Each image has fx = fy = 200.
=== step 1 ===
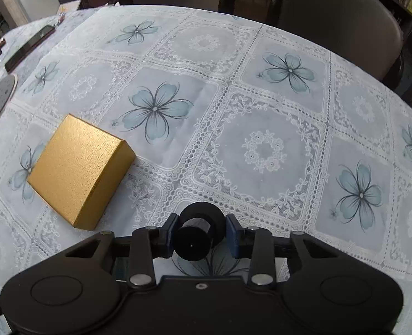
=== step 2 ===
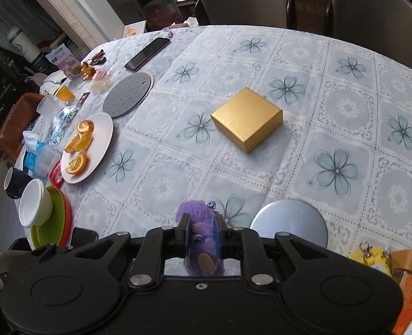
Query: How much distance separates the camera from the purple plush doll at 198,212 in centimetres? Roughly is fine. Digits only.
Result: 14
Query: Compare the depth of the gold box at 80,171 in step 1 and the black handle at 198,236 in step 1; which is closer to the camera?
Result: black handle
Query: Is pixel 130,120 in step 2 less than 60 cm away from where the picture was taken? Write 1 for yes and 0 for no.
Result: 1
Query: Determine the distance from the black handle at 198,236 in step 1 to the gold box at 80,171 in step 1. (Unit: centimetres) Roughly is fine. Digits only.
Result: 12
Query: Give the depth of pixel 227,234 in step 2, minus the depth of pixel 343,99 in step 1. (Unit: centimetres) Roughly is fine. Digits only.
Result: -13
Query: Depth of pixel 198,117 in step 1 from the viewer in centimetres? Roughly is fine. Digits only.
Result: 22
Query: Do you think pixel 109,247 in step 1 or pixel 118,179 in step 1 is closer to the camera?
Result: pixel 109,247 in step 1
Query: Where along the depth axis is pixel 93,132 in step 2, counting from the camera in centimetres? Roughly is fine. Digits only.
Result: 50
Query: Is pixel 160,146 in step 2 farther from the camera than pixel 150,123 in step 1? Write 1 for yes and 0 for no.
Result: 1
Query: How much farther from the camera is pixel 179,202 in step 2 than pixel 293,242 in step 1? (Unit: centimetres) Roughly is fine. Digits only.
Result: 26
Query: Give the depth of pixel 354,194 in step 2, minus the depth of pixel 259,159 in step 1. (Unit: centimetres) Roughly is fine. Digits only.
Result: 5
